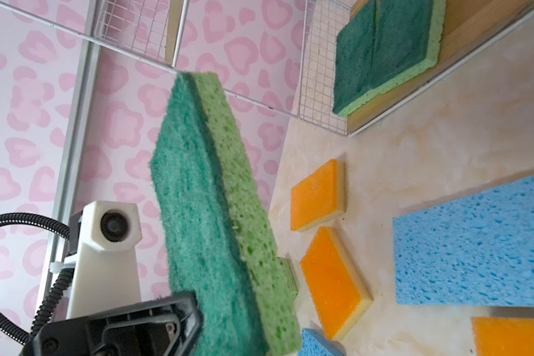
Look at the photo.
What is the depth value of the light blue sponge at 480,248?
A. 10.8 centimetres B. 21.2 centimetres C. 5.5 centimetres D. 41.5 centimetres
B
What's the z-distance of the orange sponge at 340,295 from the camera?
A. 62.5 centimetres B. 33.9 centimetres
B
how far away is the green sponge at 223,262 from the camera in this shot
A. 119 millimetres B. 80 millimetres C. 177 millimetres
A
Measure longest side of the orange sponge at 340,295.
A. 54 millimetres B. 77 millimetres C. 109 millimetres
C
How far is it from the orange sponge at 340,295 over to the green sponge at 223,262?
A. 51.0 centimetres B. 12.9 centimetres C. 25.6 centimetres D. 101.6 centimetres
C
